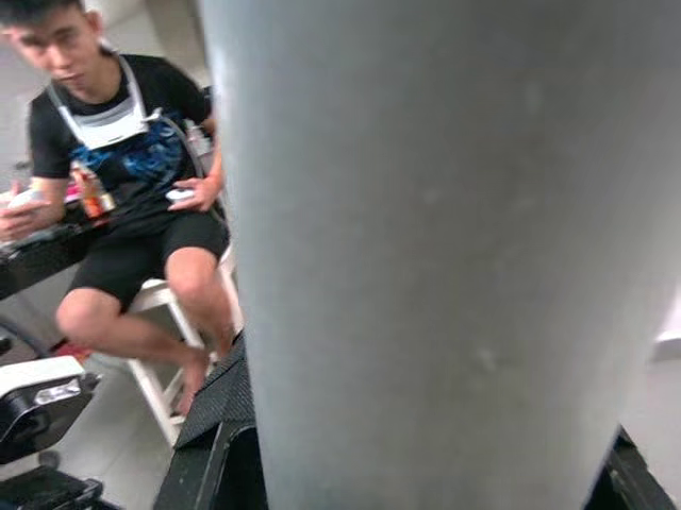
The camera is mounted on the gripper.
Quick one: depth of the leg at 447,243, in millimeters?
47 mm

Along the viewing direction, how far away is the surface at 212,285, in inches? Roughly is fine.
38 in

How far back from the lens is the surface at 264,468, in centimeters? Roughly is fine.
6 cm

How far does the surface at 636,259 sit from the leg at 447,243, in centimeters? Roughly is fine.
2 cm

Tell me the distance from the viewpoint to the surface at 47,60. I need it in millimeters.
880 mm

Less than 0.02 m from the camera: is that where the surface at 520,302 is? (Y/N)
N

